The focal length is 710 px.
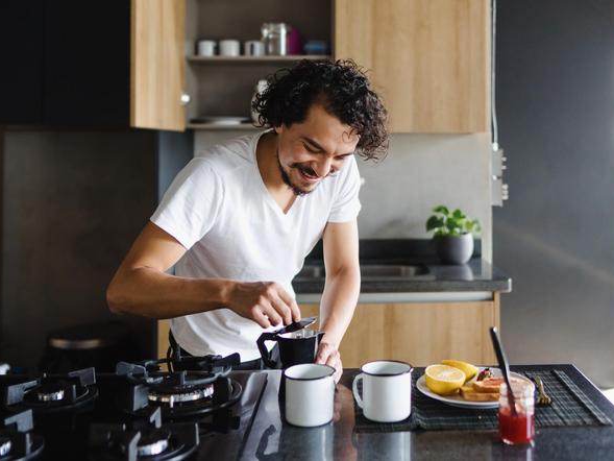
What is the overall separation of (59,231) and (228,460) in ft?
8.41

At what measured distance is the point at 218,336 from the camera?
74.7 inches

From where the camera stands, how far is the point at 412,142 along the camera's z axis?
349 centimetres

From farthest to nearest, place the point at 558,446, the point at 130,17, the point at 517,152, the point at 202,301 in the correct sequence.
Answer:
1. the point at 517,152
2. the point at 130,17
3. the point at 202,301
4. the point at 558,446

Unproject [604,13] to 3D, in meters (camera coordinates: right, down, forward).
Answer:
(1.65, -1.21, 3.97)

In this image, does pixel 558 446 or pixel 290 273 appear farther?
pixel 290 273

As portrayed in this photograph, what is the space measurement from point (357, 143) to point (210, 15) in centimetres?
209

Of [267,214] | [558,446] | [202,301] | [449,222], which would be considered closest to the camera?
[558,446]

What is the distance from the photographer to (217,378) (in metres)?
1.37

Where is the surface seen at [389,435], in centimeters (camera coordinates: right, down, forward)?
(14, 35, 122)

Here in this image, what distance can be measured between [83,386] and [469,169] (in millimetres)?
2517

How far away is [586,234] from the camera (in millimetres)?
4086

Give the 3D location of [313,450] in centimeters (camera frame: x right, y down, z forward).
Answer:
(1, 35, 116)

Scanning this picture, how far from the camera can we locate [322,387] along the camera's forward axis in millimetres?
1247

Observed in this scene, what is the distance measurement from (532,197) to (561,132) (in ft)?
1.30

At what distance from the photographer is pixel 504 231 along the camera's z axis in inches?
161

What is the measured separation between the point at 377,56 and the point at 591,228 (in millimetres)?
1793

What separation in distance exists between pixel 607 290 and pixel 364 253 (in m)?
1.58

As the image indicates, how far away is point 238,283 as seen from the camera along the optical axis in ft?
4.86

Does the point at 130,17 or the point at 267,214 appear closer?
the point at 267,214

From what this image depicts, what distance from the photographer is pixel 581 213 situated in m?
4.09

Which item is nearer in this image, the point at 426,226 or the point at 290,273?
the point at 290,273

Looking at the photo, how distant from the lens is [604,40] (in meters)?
3.98
